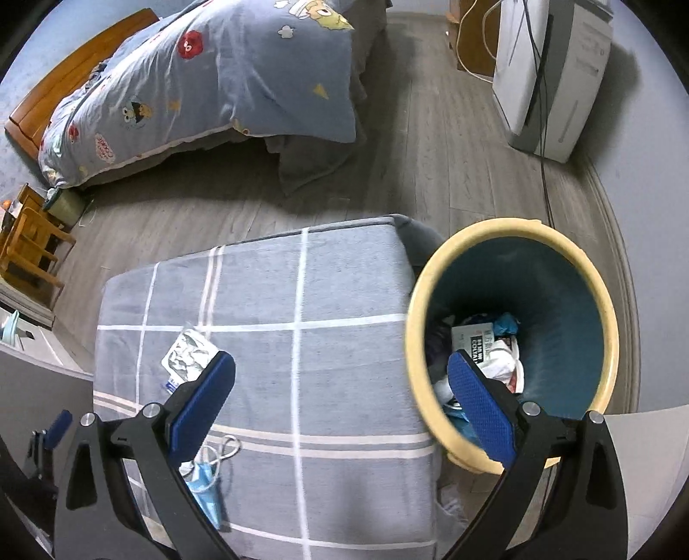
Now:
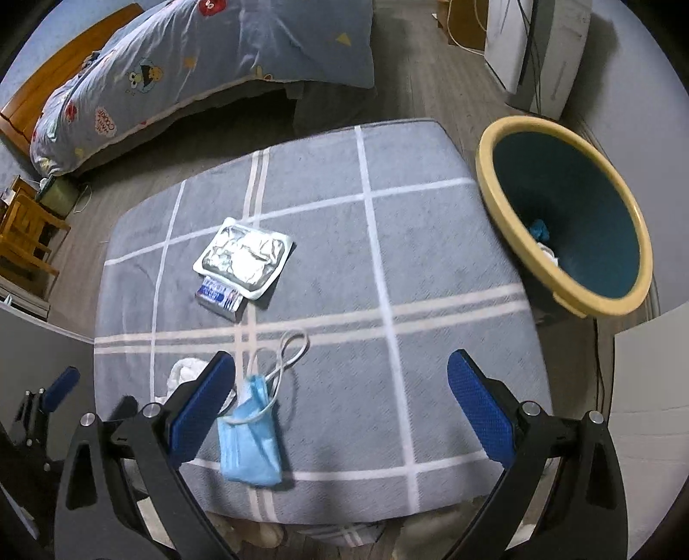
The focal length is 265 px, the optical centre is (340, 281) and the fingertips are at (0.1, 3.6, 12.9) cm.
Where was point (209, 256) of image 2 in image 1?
[172, 359]
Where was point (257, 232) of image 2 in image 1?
[207, 345]
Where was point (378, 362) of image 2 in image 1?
[287, 471]
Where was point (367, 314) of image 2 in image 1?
[282, 436]
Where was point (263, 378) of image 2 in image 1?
[209, 463]
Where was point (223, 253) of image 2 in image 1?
[181, 361]
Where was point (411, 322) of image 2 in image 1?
[313, 450]
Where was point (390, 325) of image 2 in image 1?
[298, 448]
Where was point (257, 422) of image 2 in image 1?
[203, 493]
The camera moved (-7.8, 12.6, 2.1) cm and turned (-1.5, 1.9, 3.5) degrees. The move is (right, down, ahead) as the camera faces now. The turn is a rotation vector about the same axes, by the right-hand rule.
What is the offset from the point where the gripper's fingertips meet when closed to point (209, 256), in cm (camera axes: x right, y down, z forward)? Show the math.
In image 1: (172, 359)
Lens distortion: too large to triangulate
Estimated depth ≈ 24.5 cm
Right of the camera ≈ -13.3 cm
Down from the camera ≈ -2.5 cm
From the fingertips = (right, down, depth) - fingertips = (-13.3, -2.5, 24.5) - (0.1, 3.6, 12.9) = (-13.4, -6.1, 11.6) cm
Is that point where the fingertips would close? no
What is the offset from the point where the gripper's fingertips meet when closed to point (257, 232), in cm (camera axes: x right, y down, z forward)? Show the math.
In image 1: (207, 345)
Lens distortion: too large to triangulate
Estimated depth ≈ 24.8 cm
Right of the camera ≈ -8.1 cm
Down from the camera ≈ -4.8 cm
From the fingertips = (right, down, depth) - fingertips = (-8.1, -4.8, 24.8) - (0.1, 3.6, 12.9) = (-8.2, -8.4, 11.9) cm
Is that point where the fingertips would close? no
